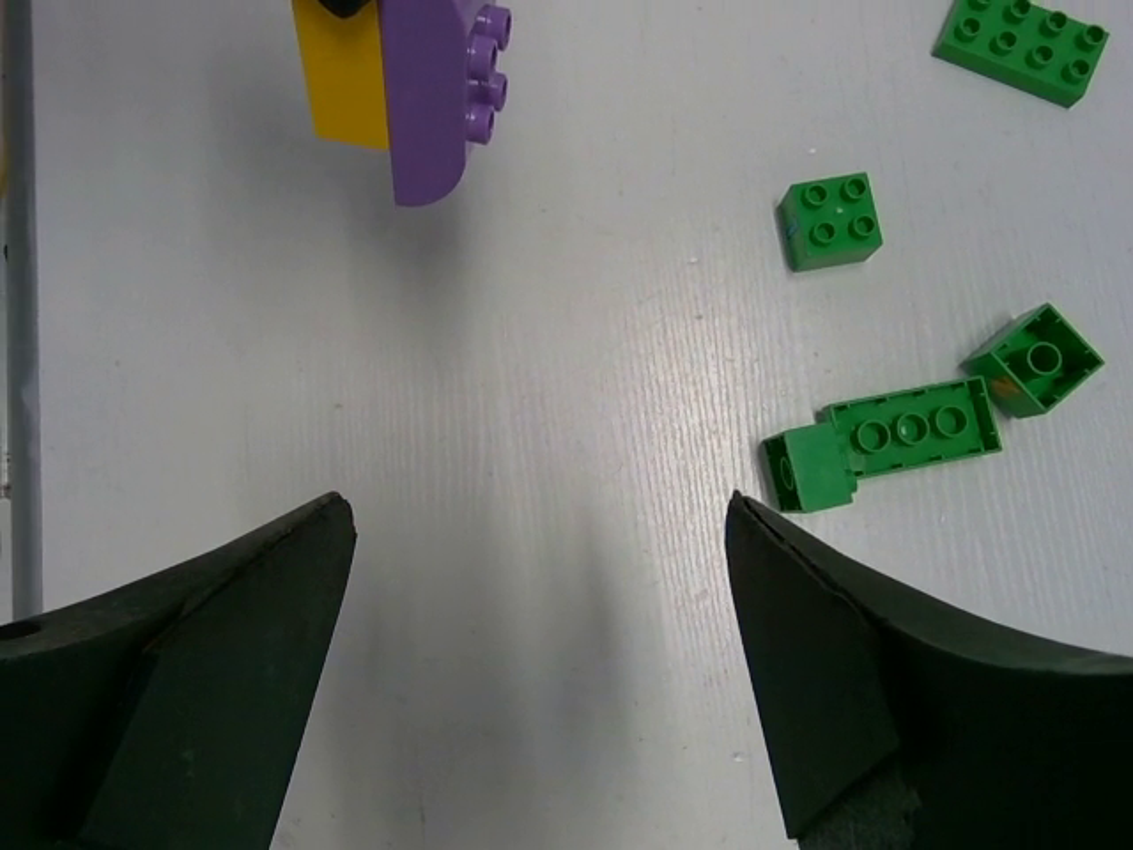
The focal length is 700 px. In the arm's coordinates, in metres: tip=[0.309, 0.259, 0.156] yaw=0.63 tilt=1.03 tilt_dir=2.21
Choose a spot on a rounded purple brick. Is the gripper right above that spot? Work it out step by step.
Rounded purple brick: pixel (482, 115)
Going straight down, the gripper lands at: (554, 524)
Offset right in the picture ≈ -0.015 m
Offset up in the picture ≈ 0.094 m
Picture right, in the arm's axes = (cos(yaw), sin(yaw)) = (cos(0.63), sin(0.63)) = (0.808, 0.589)
Picture up, in the arm's axes = (-sin(yaw), cos(yaw)) = (-0.589, 0.808)
Move = offset right × picture right + offset up × picture up = -0.015 × (0.808, 0.589) + 0.094 × (-0.589, 0.808) = (-0.067, 0.067) m
Goal = tip + move = (0.309, 0.259) + (-0.067, 0.067) = (0.242, 0.326) m
Distance to move = √((-0.067)² + 0.067²) = 0.095 m
Lined up (within 0.02 m)? 0.095 ≥ 0.02, so no
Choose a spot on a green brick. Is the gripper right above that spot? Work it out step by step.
Green brick: pixel (1036, 362)
Going straight down, the gripper lands at: (554, 524)
Offset right in the picture ≈ 0.195 m
Offset up in the picture ≈ 0.067 m
Picture right, in the arm's axes = (cos(yaw), sin(yaw)) = (cos(0.63), sin(0.63)) = (0.808, 0.589)
Picture up, in the arm's axes = (-sin(yaw), cos(yaw)) = (-0.589, 0.808)
Move = offset right × picture right + offset up × picture up = 0.195 × (0.808, 0.589) + 0.067 × (-0.589, 0.808) = (0.118, 0.169) m
Goal = tip + move = (0.309, 0.259) + (0.118, 0.169) = (0.427, 0.428) m
Distance to move = √(0.118² + 0.169²) = 0.206 m
Lined up (within 0.02 m)? 0.206 ≥ 0.02, so no
